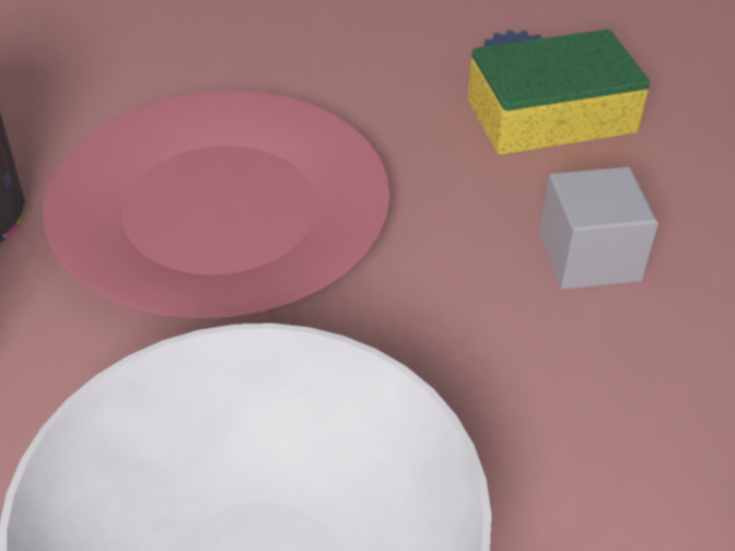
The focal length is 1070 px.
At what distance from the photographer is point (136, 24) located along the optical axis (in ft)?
2.49

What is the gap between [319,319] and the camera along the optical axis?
56.5cm

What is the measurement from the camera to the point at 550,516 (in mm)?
483

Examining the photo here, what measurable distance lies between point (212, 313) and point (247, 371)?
6.8cm

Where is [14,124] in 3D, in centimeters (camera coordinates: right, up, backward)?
(-22.3, 9.6, -67.8)

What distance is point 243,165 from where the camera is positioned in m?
0.65

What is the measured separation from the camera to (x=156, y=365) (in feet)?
1.55

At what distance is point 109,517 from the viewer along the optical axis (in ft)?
1.50

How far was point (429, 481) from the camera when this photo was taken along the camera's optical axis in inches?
17.97

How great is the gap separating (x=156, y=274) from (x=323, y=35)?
26.0 centimetres

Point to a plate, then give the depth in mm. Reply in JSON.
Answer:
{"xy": [216, 203], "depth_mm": 622}

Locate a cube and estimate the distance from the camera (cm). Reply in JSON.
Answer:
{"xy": [596, 227], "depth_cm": 55.2}

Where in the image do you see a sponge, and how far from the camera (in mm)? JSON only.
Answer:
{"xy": [556, 91], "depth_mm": 644}

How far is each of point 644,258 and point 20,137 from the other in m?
0.39

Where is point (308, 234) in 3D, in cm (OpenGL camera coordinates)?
(-3.3, 2.3, -60.3)

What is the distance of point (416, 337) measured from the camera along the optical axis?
0.56m

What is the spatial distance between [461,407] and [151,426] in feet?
0.49
